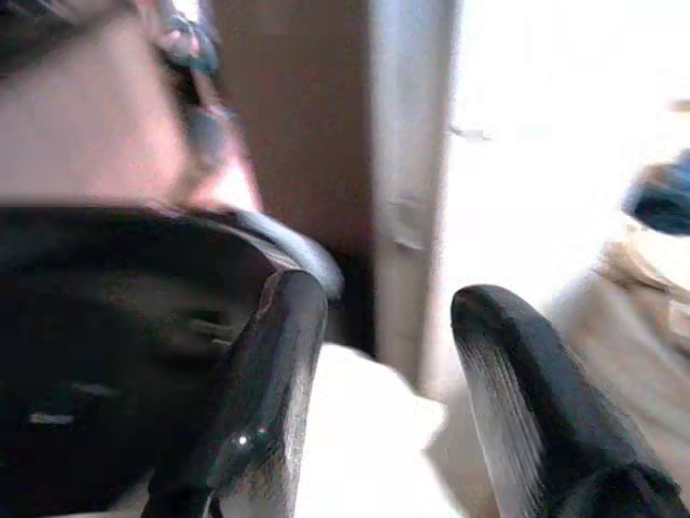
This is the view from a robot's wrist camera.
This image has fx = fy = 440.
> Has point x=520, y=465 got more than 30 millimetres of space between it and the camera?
Yes
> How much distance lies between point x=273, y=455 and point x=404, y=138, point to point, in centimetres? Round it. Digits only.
35
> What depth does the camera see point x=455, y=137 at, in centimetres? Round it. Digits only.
33
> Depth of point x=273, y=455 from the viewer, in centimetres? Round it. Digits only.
6
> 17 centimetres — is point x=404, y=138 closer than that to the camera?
No
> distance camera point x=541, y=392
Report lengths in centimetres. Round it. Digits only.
6
